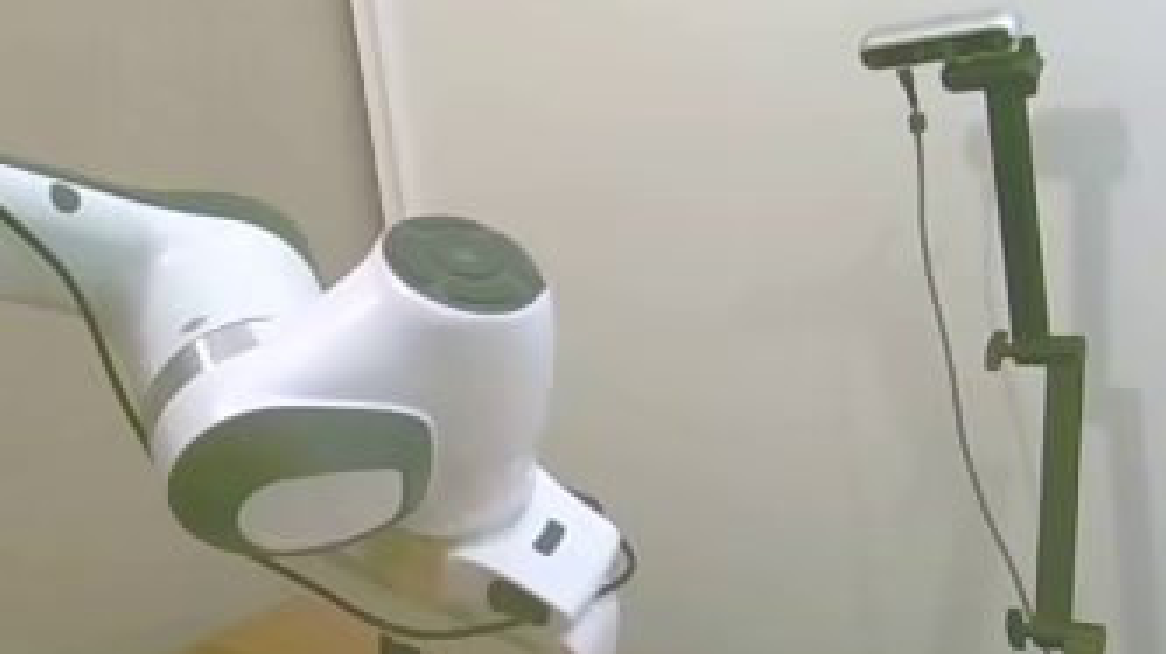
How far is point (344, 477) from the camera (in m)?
0.56
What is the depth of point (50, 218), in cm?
57.3
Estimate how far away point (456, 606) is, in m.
0.71
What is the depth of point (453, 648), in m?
0.73
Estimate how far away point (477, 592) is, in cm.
66.2
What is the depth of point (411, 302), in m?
0.56
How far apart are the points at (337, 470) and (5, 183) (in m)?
0.18
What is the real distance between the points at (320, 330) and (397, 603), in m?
0.21
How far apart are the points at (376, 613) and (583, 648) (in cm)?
12.6
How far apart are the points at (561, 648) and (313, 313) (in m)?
0.22
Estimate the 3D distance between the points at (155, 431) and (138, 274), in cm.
7.8
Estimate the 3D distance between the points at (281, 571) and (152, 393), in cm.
19.0
